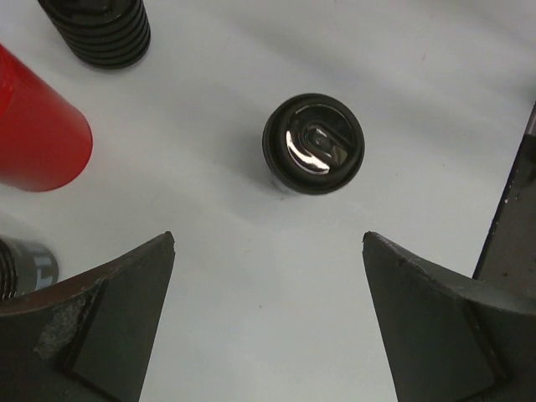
### Give the lateral move that would center the gripper on the black lid at pixel (313,141). Report lengths in metres.
0.038 to the right

### Relative to my gripper, is the red cup at pixel (45,134) on the left or the right?
left

